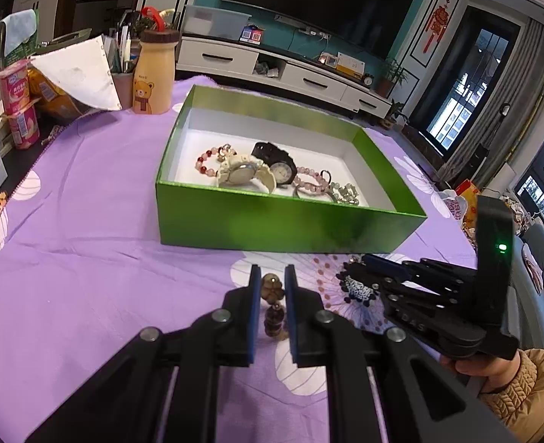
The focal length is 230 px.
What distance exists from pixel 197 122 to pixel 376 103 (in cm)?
223.8

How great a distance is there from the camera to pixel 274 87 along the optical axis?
5.588 ft

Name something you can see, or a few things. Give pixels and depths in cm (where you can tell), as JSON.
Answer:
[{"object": "brown bead bracelet", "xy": [273, 292]}, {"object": "bear-print bottle", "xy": [154, 80], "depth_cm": 27.3}, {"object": "gold ring", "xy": [353, 260]}, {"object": "green box", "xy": [271, 226], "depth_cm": 19.0}, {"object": "white watch", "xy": [241, 171], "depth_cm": 24.4}, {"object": "TV cabinet", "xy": [290, 69], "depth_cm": 157.8}]

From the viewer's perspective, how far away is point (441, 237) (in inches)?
14.28

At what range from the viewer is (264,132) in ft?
1.11

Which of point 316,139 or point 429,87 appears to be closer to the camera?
point 316,139

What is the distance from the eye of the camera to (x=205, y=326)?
0.241ft

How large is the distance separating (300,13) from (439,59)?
1.80m

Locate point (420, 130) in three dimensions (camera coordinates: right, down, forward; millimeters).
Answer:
(2022, -1208, 2523)

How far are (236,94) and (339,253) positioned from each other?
0.802 feet

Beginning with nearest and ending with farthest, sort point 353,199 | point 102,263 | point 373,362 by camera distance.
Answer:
1. point 373,362
2. point 102,263
3. point 353,199

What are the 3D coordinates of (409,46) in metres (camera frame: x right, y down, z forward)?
(1.481, -1.849, 1.637)

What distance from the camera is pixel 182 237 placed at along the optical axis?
0.608ft

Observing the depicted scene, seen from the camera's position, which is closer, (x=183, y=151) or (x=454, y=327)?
(x=454, y=327)

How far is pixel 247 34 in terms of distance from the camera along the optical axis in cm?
135.8

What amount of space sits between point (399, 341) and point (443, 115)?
11.176 ft

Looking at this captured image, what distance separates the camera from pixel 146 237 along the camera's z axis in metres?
0.19

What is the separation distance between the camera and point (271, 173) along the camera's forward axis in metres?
0.25
